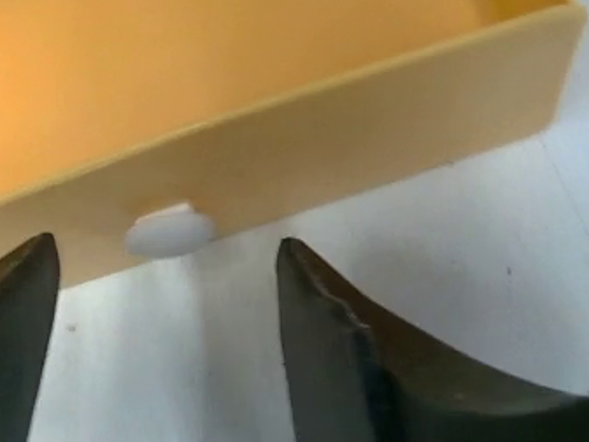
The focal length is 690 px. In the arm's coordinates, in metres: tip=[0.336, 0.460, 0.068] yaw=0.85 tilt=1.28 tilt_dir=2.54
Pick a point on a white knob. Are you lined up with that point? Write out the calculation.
White knob: pixel (165, 234)
Spot straight below the gripper: (231, 294)
Offset right in the image ≈ -0.003 m
Offset up in the image ≈ 0.007 m
Image right, in the arm's axes = (cos(yaw), sin(yaw)) = (cos(0.85), sin(0.85)) = (0.660, 0.751)
Image up, in the arm's axes = (-sin(yaw), cos(yaw)) = (-0.751, 0.660)
Move = offset right × image right + offset up × image up = -0.003 × (0.660, 0.751) + 0.007 × (-0.751, 0.660) = (-0.007, 0.002) m
Goal = tip + move = (0.336, 0.460) + (-0.007, 0.002) = (0.329, 0.462) m
Distance to move = √((-0.007)² + 0.002²) = 0.007 m
Lined up (within 0.02 m)? 0.007 < 0.02, so yes
